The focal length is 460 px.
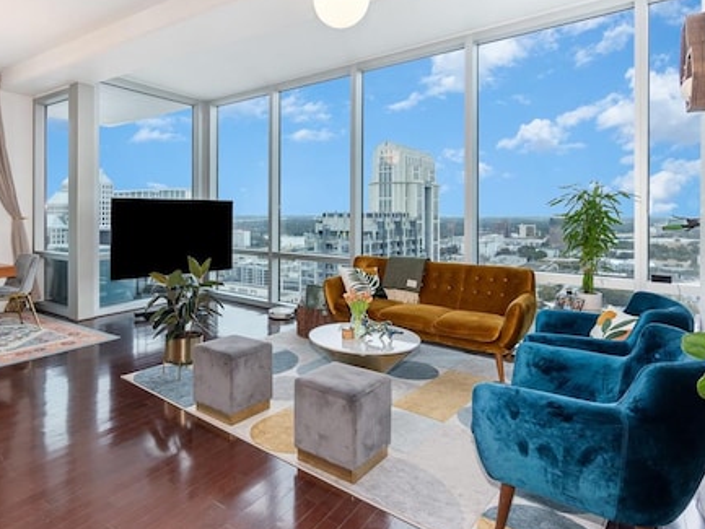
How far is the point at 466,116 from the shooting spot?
504 cm

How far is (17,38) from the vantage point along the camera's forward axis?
4430 millimetres

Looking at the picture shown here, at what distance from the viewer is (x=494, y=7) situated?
435 centimetres

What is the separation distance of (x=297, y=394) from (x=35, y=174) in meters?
5.80

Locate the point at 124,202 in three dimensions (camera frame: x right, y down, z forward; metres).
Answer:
(-2.67, -0.72, 5.09)

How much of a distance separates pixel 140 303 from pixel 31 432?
385cm

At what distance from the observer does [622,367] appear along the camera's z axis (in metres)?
2.36

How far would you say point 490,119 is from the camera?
5.03 m

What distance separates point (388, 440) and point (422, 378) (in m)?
1.35

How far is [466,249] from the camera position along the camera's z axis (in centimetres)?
514

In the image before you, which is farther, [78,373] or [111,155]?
[111,155]

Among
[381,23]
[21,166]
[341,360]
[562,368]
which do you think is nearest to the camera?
[562,368]

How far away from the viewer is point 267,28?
402cm

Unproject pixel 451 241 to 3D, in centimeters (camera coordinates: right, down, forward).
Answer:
(106, -26, 531)

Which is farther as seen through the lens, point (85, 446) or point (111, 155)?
point (111, 155)

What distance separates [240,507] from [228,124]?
241 inches

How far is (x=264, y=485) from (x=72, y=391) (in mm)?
1975

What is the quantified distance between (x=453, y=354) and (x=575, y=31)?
10.7ft

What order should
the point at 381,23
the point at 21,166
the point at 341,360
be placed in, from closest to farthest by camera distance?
the point at 341,360, the point at 381,23, the point at 21,166

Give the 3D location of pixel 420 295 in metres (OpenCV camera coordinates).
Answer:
(0.68, 0.31, 5.03)

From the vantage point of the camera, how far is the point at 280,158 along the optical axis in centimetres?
663

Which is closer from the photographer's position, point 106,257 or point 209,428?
point 209,428

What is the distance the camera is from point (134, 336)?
4.90m
